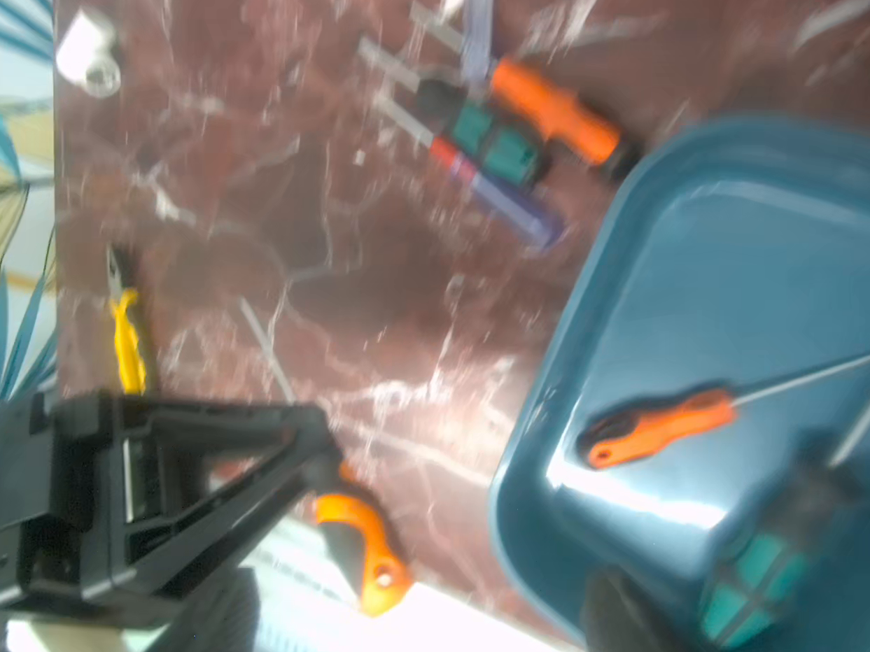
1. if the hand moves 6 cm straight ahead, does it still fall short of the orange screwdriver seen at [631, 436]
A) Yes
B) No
A)
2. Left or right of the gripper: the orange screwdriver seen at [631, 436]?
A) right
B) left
A)
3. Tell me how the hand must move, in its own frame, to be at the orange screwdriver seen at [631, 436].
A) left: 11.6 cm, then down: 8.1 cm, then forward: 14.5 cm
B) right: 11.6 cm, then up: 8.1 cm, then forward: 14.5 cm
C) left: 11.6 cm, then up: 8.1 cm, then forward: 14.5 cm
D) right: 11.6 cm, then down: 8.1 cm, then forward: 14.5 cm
D)
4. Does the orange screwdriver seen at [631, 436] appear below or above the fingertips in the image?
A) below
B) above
B)
